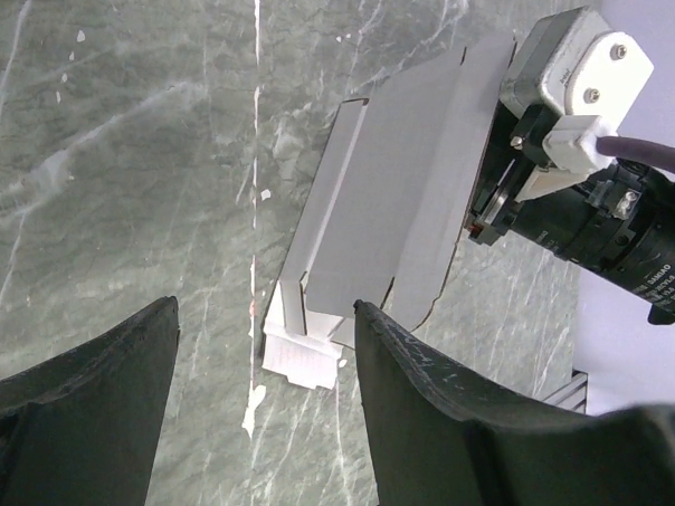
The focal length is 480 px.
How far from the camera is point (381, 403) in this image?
107mm

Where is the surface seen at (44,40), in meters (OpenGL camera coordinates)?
(-0.126, 0.091, -0.193)

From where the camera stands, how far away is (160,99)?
0.23m

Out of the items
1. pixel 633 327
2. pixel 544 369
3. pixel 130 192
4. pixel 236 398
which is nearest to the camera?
pixel 130 192

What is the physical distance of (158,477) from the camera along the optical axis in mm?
253

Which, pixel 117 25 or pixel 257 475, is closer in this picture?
pixel 117 25

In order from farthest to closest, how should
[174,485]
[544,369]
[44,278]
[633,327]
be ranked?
[633,327] > [544,369] > [174,485] > [44,278]

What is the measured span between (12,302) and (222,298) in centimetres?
10.9

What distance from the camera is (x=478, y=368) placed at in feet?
1.71

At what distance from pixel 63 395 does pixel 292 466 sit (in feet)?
0.94

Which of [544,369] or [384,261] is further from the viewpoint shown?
[544,369]

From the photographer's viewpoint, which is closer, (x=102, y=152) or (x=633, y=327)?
(x=102, y=152)

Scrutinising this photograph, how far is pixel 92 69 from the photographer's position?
0.684 ft

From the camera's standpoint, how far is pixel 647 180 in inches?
10.23

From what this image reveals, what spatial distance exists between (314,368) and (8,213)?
0.704ft

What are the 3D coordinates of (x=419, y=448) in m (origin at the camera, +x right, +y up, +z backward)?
(0.013, -0.032, -0.080)

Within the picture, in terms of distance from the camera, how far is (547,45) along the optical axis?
199mm

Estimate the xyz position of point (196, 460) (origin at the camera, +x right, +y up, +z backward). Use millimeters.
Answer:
(-82, -120, -271)

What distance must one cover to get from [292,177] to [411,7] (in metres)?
0.18

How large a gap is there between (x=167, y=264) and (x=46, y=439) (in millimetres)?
191

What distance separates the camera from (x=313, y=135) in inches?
12.43

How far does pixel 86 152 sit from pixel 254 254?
112mm

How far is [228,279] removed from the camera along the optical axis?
27.6 cm
